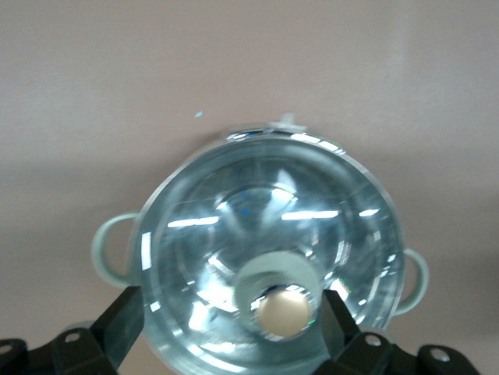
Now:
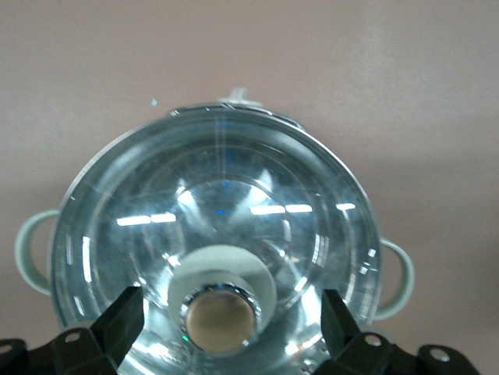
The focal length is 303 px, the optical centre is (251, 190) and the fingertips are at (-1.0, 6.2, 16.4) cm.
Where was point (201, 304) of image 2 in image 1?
[271, 299]
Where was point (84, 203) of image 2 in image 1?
[157, 213]
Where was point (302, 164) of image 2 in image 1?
[329, 176]
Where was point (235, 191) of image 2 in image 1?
[270, 199]
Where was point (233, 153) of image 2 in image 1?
[269, 166]
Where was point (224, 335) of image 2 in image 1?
[288, 323]
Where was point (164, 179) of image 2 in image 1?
[209, 190]
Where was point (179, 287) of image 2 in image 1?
[247, 285]
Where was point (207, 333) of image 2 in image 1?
[274, 322]
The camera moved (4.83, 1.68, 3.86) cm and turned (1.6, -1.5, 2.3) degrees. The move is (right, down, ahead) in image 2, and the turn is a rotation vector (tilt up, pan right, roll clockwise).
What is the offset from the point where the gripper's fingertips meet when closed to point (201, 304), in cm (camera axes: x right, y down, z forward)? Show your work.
In image 1: (271, 299)
Lens distortion: small
Corrected for the turn = (271, 299) rotated by (-1.6, 1.5, -2.3) degrees = (284, 308)
Parallax in x = 284 - 201 = 83 px
Pixels from centre = 284 - 251 = 33 px
Depth = (focal length × move right - pixels from centre × move ahead) / parallax = (303 × 4.83 - 33 × 3.86) / 83 = (1463.49 - 127.38) / 83 = 1336.11 / 83 = 16.1 cm
Right of the camera = (x - centre x) × depth / focal length = (201 - 251) × 16.1 / 303 = -2.7 cm
Down from the camera = (y - centre y) × depth / focal length = (304 - 190) × 16.1 / 303 = 6.1 cm
Offset = (right, down, depth) - fingertips = (-2.7, 6.1, 16.1) - (-1.0, 6.2, 16.4) = (-1.7, -0.1, -0.3) cm
Is that point where the fingertips would close? yes
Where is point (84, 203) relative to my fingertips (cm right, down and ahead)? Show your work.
In image 1: (157, 213)
Lens distortion: small
Corrected for the turn = (157, 213) rotated by (-1.6, 1.5, -2.3) degrees = (167, 225)
Parallax in x = 167 - 84 = 83 px
Pixels from centre = 167 - 251 = -84 px
Depth = (focal length × move right - pixels from centre × move ahead) / parallax = (303 × 4.83 - (-84) × 3.86) / 83 = (1463.49 - (-324.24)) / 83 = 1787.73 / 83 = 21.5 cm
Right of the camera = (x - centre x) × depth / focal length = (84 - 251) × 21.5 / 303 = -11.8 cm
Down from the camera = (y - centre y) × depth / focal length = (203 - 190) × 21.5 / 303 = 0.9 cm
Offset = (right, down, depth) - fingertips = (-11.8, 0.9, 21.5) - (-1.0, 6.2, 16.4) = (-10.8, -5.3, 5.1) cm
Is that point where the fingertips would close? no
